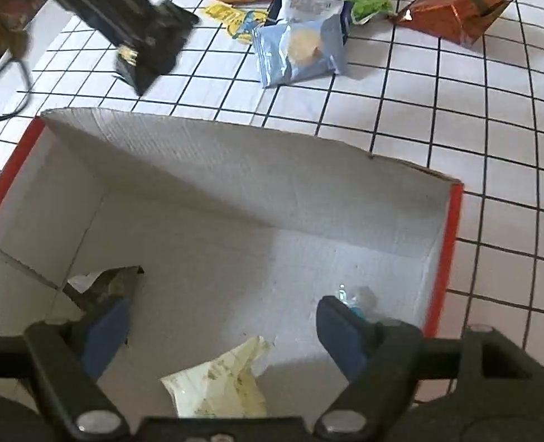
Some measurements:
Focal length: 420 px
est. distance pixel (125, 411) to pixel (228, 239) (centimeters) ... 14.8
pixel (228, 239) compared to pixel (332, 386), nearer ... pixel (332, 386)
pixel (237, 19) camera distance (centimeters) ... 40.8
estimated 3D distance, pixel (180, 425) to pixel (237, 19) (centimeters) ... 43.0
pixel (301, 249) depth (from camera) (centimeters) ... 29.1
